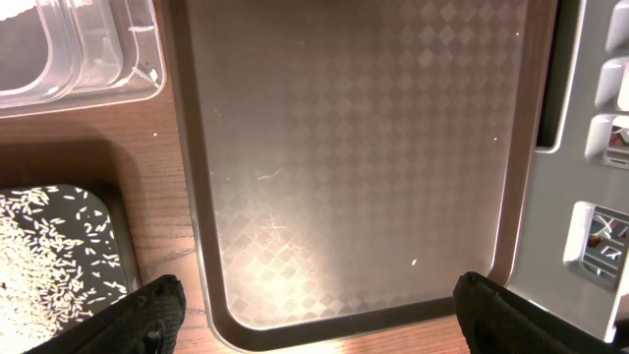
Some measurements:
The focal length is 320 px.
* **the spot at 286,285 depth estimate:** 28.8 cm.
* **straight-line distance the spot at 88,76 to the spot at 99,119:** 2.9 cm.
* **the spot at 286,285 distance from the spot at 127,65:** 21.4 cm.
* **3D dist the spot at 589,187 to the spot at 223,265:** 30.3 cm.
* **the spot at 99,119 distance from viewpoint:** 22.3 cm.
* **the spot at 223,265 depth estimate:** 26.9 cm.
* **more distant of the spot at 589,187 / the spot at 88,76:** The spot at 589,187.
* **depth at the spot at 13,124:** 21.3 cm.
